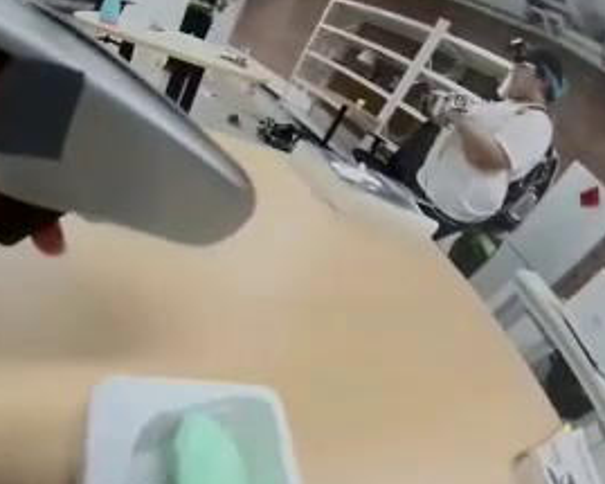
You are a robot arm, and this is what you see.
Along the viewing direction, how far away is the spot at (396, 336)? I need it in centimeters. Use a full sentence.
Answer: The range from the camera to the spot at (396, 336) is 37.2 centimeters.
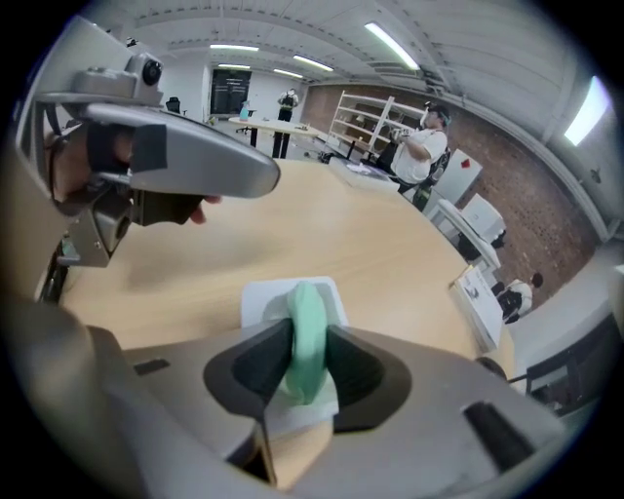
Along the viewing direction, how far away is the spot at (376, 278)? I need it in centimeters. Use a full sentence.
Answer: The range from the camera to the spot at (376, 278) is 23.8 centimeters.
